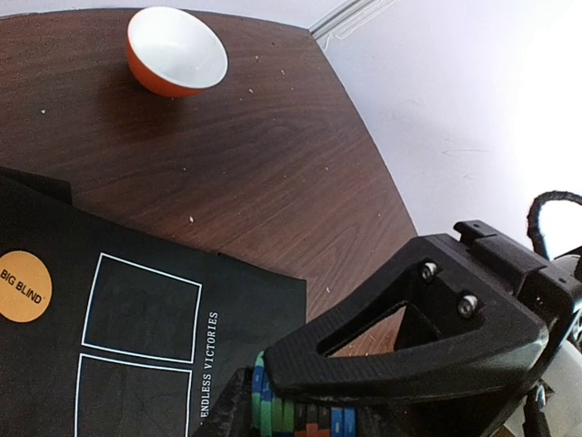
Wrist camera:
Operator: What's the range from the camera to the point at column 388, row 223, in centimetres? Tell me briefly.
Robot: I'd say 59.6 cm.
Operator: If I drew a straight line from the point at column 341, row 58 to the point at column 306, row 209, how long would it be, in centimetres? Tell me briefly.
Robot: Around 47.4 cm, point to point.
Operator: Is the distance from the camera to the point at column 141, row 364 greater than the distance to the point at column 341, row 58?
Robot: no
Operator: Next: the point at column 492, row 307 or the point at column 306, row 209, which is closer to the camera? Tell me briefly.
Robot: The point at column 492, row 307, by the look of it.
Operator: how far apart the point at column 141, row 364 and the point at column 492, row 307
(in centimetres) Tell me briefly.
Robot: I'd say 23.5 cm.
Operator: I want to know how far the point at column 388, row 223 is from the point at column 490, row 200. (in centimetres) Tell me briefly.
Robot: Around 27.7 cm.
Operator: how far away is the point at column 376, row 114 from the camera in this shot
(in centimetres) Tell me briefly.
Robot: It's roughly 68.5 cm from the lens.
Operator: How far from the camera would you say the point at column 490, row 200 is, in centimetres? Tell me briefly.
Robot: 62.2 cm.
